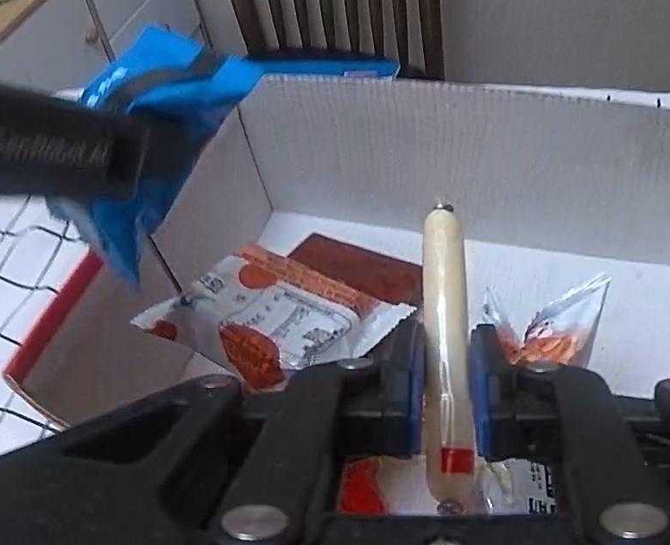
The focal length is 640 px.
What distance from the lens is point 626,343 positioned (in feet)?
0.993

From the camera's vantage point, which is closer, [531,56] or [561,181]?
[561,181]

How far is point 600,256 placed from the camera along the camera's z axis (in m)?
0.336

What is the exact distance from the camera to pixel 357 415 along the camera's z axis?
9.5 centimetres

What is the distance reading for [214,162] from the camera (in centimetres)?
34.8

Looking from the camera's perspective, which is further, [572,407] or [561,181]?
[561,181]

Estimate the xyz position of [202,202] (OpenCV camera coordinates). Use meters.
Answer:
(-0.073, -0.037, 0.345)

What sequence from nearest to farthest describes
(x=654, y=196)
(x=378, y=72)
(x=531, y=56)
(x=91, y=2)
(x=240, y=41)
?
(x=654, y=196) → (x=91, y=2) → (x=378, y=72) → (x=531, y=56) → (x=240, y=41)

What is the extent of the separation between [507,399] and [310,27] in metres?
1.153

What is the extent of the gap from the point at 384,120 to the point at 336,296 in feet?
0.365

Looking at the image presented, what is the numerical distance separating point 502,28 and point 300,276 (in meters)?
0.979

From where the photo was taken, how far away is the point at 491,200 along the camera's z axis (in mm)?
337

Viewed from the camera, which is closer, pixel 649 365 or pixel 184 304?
pixel 184 304

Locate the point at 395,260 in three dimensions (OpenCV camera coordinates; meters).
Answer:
(0.031, -0.006, 0.336)

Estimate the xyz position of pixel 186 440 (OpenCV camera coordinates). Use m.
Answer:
(-0.019, 0.021, 0.078)

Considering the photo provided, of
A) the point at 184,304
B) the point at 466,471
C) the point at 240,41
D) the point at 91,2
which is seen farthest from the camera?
the point at 240,41

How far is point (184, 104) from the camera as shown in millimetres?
189

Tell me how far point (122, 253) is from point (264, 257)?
3.95 inches

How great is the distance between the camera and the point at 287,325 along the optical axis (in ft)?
0.812

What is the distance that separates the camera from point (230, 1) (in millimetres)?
1166

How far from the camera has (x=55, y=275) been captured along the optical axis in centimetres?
43.1

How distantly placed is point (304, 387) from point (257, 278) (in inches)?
6.96
